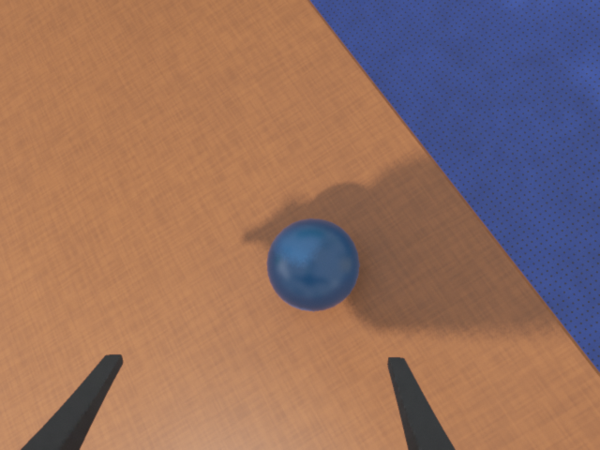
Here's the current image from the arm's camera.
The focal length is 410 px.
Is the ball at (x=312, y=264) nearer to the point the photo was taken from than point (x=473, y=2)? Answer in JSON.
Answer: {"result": true}
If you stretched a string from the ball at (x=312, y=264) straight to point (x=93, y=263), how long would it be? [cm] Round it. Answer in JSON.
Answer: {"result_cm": 14}
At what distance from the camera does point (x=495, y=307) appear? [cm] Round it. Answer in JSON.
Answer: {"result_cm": 19}
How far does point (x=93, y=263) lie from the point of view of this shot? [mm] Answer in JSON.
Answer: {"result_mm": 233}
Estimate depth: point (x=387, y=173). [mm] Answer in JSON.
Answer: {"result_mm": 215}
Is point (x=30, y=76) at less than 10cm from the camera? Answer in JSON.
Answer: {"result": false}
